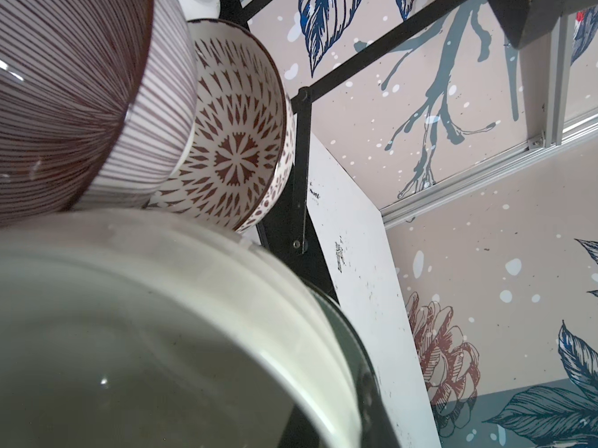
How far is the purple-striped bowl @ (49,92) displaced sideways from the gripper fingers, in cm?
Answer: 11.3 to the left
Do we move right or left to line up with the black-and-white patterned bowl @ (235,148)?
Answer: left
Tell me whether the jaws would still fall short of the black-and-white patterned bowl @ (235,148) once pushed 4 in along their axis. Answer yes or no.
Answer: yes
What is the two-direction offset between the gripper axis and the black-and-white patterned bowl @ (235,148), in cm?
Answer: 6.3 to the left and 3.7 up
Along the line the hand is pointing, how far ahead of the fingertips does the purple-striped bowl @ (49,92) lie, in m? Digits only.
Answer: 0.068
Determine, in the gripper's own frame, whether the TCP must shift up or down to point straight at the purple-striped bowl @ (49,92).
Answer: up
